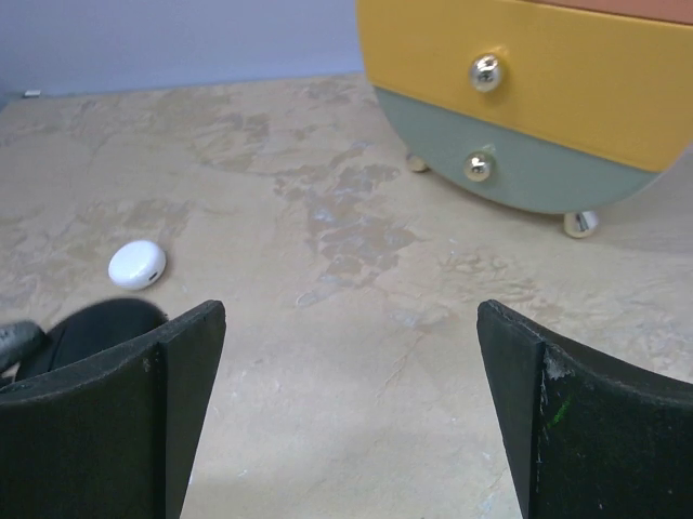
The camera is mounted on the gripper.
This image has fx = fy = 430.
The camera's distance to pixel (423, 57) comes out to 28.8 centimeters.
In this image, the depth of pixel (559, 322) is roughly 30.1 centimeters.
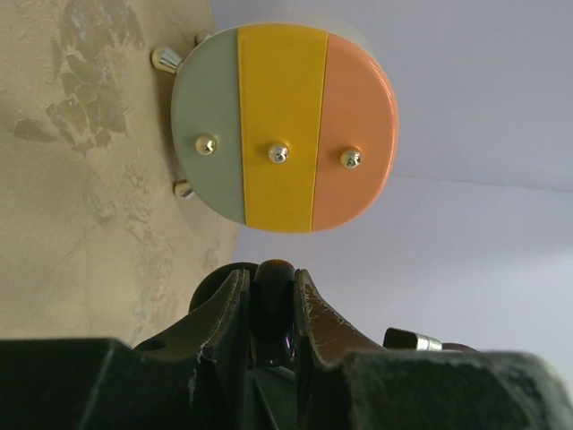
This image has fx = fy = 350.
The camera's distance to pixel (269, 36) comes out to 30.4 centimeters.
In this image, the depth of pixel (30, 19) is roughly 21.0 centimeters.
